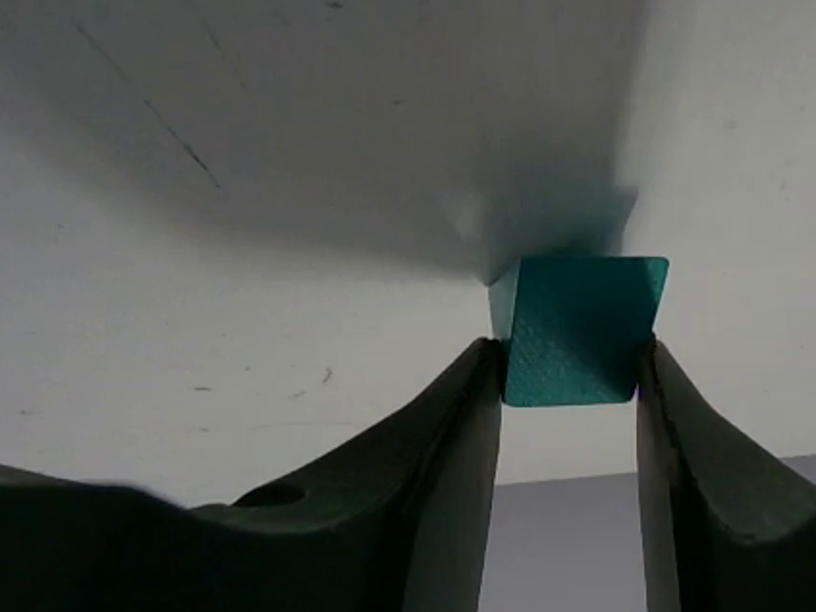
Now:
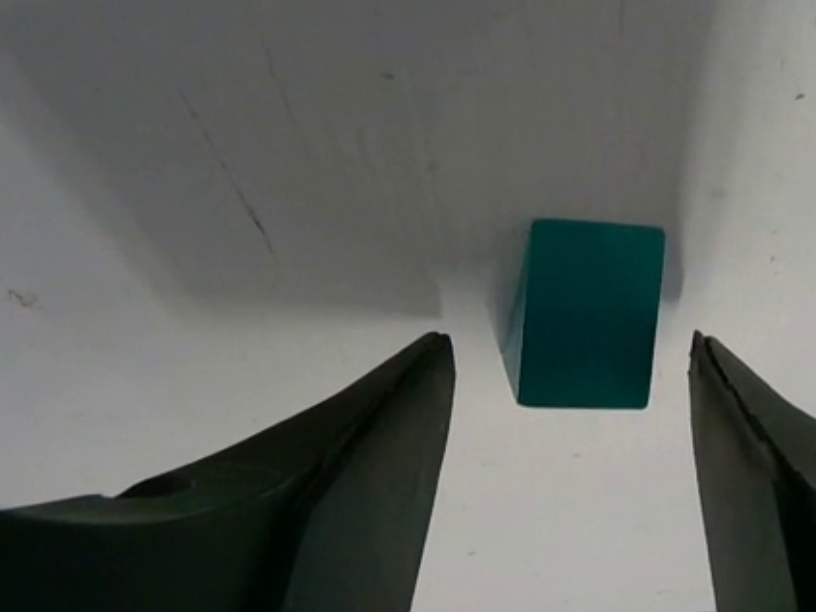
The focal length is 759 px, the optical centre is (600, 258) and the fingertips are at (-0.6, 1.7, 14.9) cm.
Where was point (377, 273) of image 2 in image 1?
[342, 208]
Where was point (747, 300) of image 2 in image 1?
[751, 225]
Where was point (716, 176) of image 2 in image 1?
[730, 109]
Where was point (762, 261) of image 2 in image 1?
[772, 189]
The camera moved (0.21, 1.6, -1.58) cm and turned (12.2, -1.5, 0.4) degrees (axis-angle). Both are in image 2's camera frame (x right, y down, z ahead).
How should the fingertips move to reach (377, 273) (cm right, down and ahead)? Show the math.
Match in image 1: (342, 208)
Lens distortion: small
With the camera's turn undone = (342, 208) rotated by (-12.2, 1.5, -0.4) degrees = (362, 372)
Disparity in y = 372 - 273 = 99 px
Pixels from centre = 372 - 258 = 114 px
Depth = (focal length * move down - pixels from centre * move ahead) / disparity = (759 * 1.6 - 114 * (-1.58)) / 99 = (1214.4 - (-180.12)) / 99 = 1394.52 / 99 = 14.1 cm
Right of the camera = (x - centre x) * depth / focal length = (377 - 600) * 14.1 / 759 = -4.1 cm
Down from the camera = (y - centre y) * depth / focal length = (273 - 258) * 14.1 / 759 = 0.3 cm
From the fingertips = (right, down, depth) - fingertips = (-4.1, 0.3, 14.1) - (-0.6, 1.7, 14.9) = (-3.5, -1.4, -0.8) cm
If I closed now, would that point be between the fingertips? maybe
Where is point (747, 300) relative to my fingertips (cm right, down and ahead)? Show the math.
Match in image 1: (751, 225)
Lens distortion: small
With the camera's turn undone = (751, 225) rotated by (-12.2, 1.5, -0.4) degrees = (774, 387)
Disparity in y = 387 - 300 = 87 px
Pixels from centre = 387 - 258 = 129 px
Depth = (focal length * move down - pixels from centre * move ahead) / disparity = (759 * 1.6 - 129 * (-1.58)) / 87 = (1214.4 - (-203.82)) / 87 = 1418.22 / 87 = 16.3 cm
Right of the camera = (x - centre x) * depth / focal length = (747 - 600) * 16.3 / 759 = 3.2 cm
Down from the camera = (y - centre y) * depth / focal length = (300 - 258) * 16.3 / 759 = 0.9 cm
From the fingertips = (right, down, depth) - fingertips = (3.2, 0.9, 16.3) - (-0.6, 1.7, 14.9) = (3.8, -0.8, 1.4) cm
If I closed now, would that point be between the fingertips? maybe
